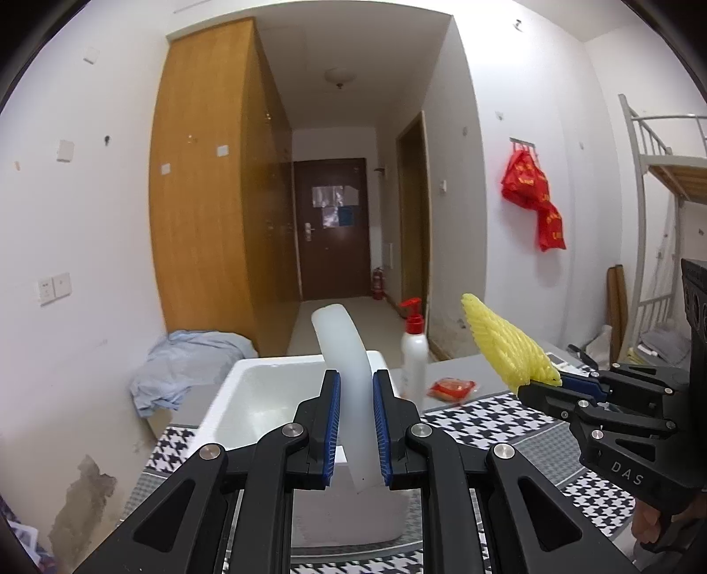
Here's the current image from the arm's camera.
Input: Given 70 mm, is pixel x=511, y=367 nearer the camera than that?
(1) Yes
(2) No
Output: (2) No
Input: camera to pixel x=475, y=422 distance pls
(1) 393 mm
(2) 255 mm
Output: (1) 393 mm
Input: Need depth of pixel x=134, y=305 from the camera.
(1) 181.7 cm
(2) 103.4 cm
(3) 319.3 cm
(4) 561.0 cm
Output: (2) 103.4 cm
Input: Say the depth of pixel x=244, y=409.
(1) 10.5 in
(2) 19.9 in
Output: (1) 10.5 in
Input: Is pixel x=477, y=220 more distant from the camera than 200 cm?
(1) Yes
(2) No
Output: (2) No
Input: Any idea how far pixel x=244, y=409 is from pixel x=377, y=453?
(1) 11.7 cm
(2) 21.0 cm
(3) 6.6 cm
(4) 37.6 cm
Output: (2) 21.0 cm
